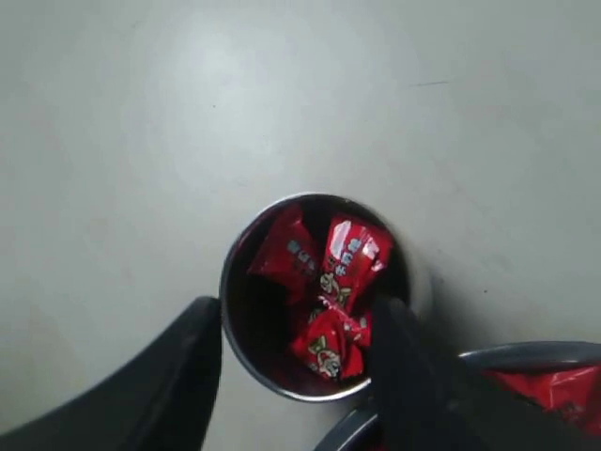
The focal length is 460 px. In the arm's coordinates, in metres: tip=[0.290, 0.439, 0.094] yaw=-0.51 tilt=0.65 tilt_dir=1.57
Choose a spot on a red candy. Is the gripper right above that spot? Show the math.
Red candy: pixel (286, 256)
Where the gripper would land: (333, 322)
Offset right in the picture ~ -0.017 m
Offset up in the picture ~ 0.022 m
Picture right, in the arm's axes = (cos(yaw), sin(yaw)) = (cos(-0.51), sin(-0.51)) = (0.873, -0.488)
Picture up, in the arm's axes = (-sin(yaw), cos(yaw)) = (0.488, 0.873)
Move = offset right * picture right + offset up * picture up = -0.017 * (0.873, -0.488) + 0.022 * (0.488, 0.873) = (-0.004, 0.028) m
Goal = tip + move = (0.290, 0.439) + (-0.004, 0.028) = (0.286, 0.467) m
Distance to move = sqrt((-0.004)**2 + 0.028**2) = 0.028 m
Lined up (within 0.02 m)? 0.028 >= 0.02, so no
